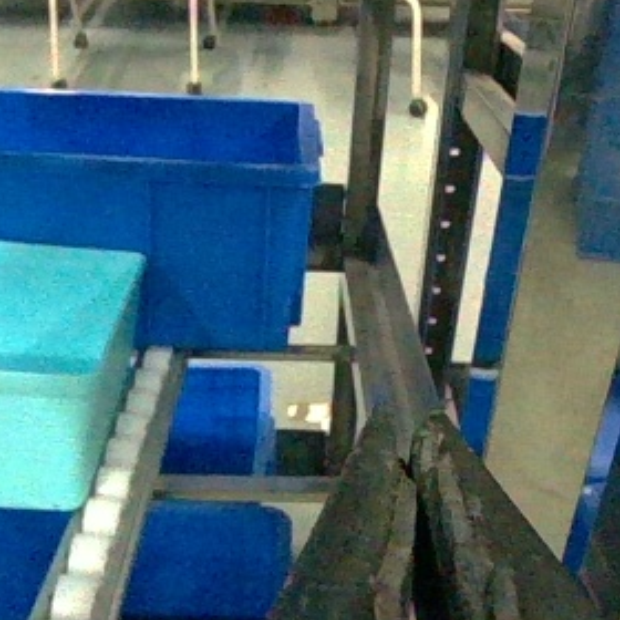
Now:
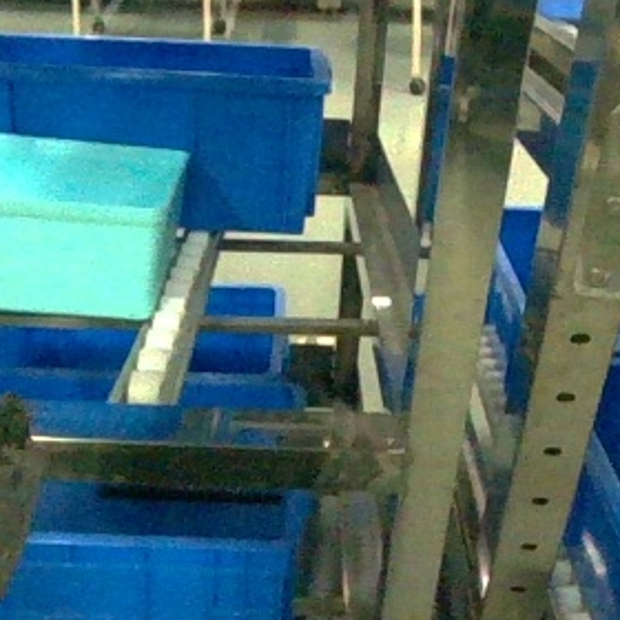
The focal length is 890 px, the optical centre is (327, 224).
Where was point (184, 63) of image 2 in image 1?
[151, 120]
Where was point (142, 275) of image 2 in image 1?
[69, 458]
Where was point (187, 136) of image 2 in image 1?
[143, 233]
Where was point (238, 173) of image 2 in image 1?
[206, 279]
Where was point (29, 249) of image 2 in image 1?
out of view
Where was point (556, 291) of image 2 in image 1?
out of view
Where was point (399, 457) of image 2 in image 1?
out of view
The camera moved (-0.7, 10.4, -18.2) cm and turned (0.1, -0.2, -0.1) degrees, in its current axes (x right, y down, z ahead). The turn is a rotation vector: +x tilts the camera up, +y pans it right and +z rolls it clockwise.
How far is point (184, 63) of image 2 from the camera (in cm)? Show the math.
Match in image 1: (151, 120)
Lens distortion: small
Corrected for the turn = (151, 120) rotated by (-0.1, 0.2, 0.1) degrees = (154, 121)
Disparity in y = 121 - 63 = 58 px
Pixels from centre = 121 - 224 = -103 px
Depth = (focal length * move down - pixels from centre * move ahead) / disparity = (890 * 10.4 - (-103) * (-18.2)) / 58 = (9256 - 1874.6) / 58 = 7381.4 / 58 = 127.3 cm
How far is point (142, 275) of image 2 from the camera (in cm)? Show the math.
Match in image 1: (69, 458)
Lens distortion: small
Corrected for the turn = (69, 458) rotated by (-0.1, 0.2, 0.1) degrees = (72, 459)
Disparity in y = 459 - 275 = 184 px
Pixels from centre = 459 - 224 = 235 px
Depth = (focal length * move down - pixels from centre * move ahead) / disparity = (890 * 10.4 - 235 * (-18.2)) / 184 = (9256 - (-4277)) / 184 = 13533 / 184 = 73.5 cm
